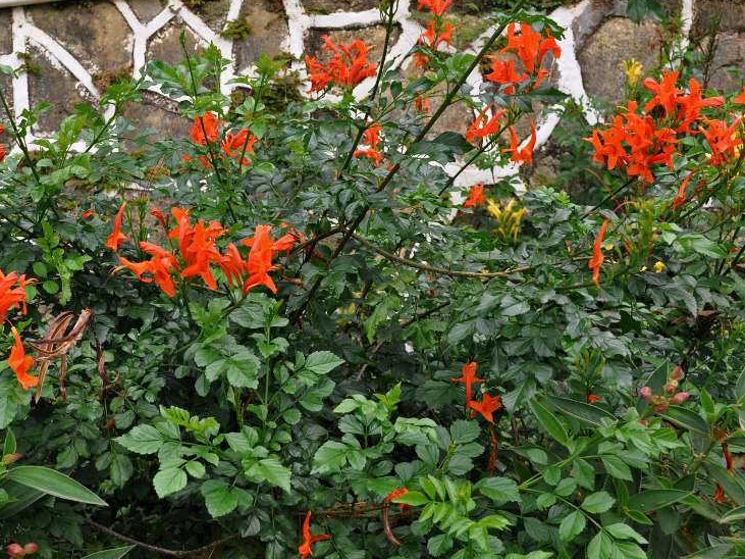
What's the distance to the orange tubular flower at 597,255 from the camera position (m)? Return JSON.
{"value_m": 1.03}

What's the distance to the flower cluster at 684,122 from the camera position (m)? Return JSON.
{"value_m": 1.22}

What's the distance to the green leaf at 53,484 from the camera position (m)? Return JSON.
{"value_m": 0.95}

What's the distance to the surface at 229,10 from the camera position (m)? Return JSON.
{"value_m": 2.33}

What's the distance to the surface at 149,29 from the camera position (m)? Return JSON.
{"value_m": 2.29}

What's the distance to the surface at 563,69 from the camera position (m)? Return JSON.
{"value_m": 2.40}

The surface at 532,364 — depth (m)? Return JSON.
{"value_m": 1.06}

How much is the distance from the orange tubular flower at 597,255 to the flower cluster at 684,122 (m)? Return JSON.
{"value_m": 0.30}

